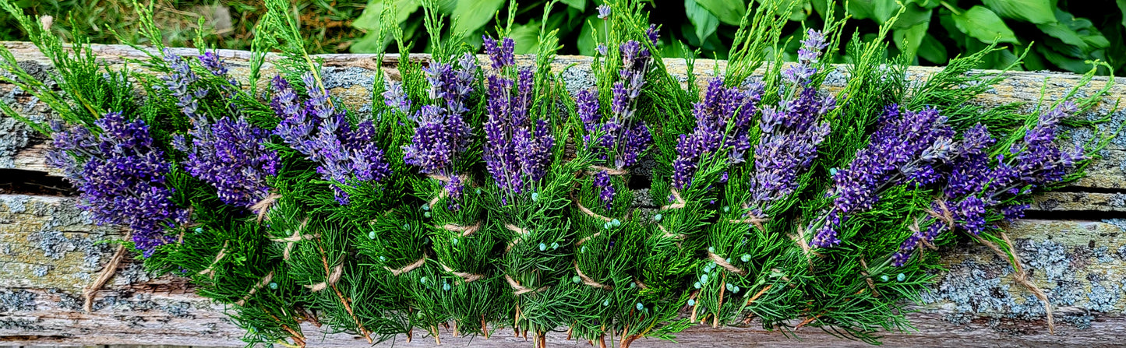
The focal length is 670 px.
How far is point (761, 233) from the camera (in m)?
0.470
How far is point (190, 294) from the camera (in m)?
0.507
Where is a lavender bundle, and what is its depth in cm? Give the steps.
Position in the image: (612, 206)
Opposite edges: (601, 342), (608, 7)
Size in pixels = √((608 - 601)² + (342 - 7)²) = 335 px
Actual size ≈ 24.0 cm
Distance = focal length · actual size / size in pixels = 670 · 24.0 / 335 = 48.0 cm
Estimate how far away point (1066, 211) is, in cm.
53.7
